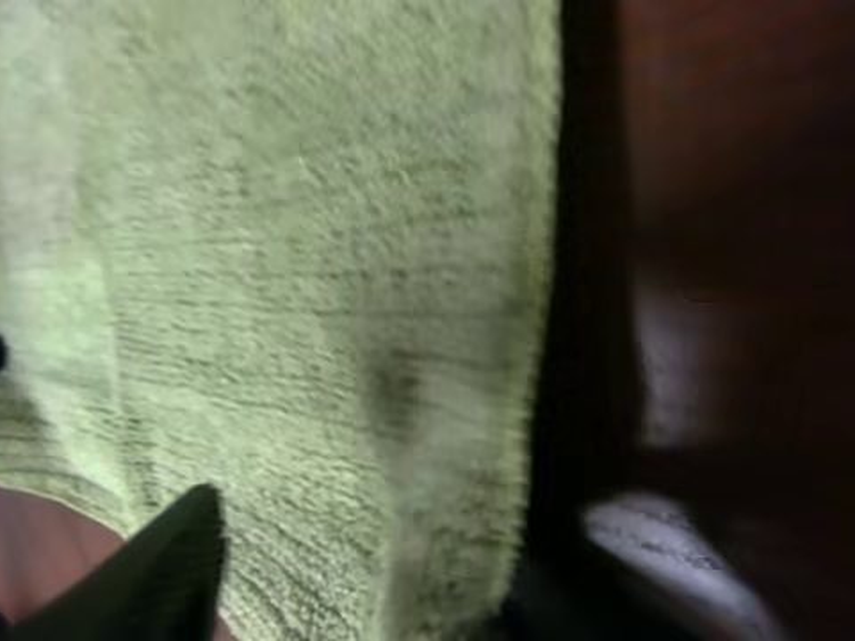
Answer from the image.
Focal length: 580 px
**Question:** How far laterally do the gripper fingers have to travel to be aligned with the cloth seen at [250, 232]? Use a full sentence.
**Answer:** Centering the tool tip on the cloth seen at [250, 232] calls for a sideways translation of 0.8 in left.

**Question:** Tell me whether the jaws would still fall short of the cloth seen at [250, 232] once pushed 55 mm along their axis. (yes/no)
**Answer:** no

